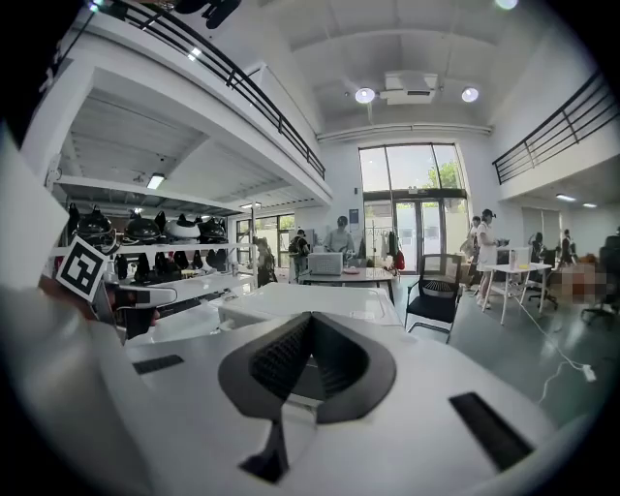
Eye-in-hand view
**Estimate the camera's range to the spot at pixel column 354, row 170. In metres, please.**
~4.45 metres

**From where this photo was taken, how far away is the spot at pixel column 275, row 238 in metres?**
~5.89 metres

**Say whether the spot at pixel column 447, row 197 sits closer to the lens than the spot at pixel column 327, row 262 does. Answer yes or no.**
no

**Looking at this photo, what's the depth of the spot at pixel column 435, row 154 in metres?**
~3.49 metres

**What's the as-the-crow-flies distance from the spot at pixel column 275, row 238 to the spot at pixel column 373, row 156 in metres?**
~4.80 metres

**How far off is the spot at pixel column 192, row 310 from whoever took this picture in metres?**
~1.48 metres

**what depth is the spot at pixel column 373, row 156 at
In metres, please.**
~4.36 metres

